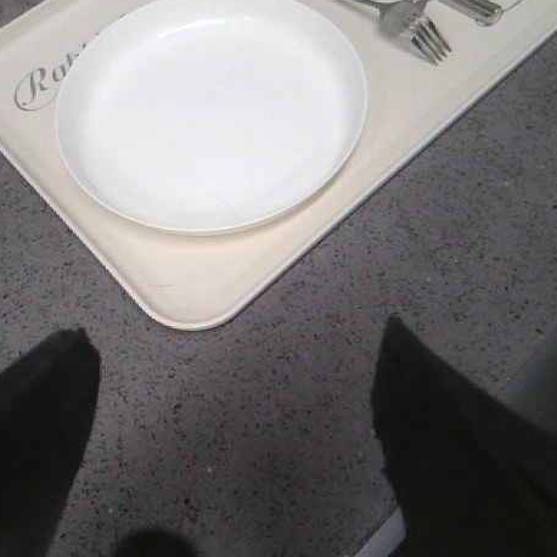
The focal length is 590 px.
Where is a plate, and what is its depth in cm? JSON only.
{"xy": [212, 110], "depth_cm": 36.9}
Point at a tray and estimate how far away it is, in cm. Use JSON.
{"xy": [190, 282], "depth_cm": 31.6}
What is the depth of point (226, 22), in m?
0.40
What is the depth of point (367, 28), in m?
0.39
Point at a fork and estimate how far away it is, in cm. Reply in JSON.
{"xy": [406, 21], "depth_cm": 37.6}
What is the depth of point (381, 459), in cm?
26.4
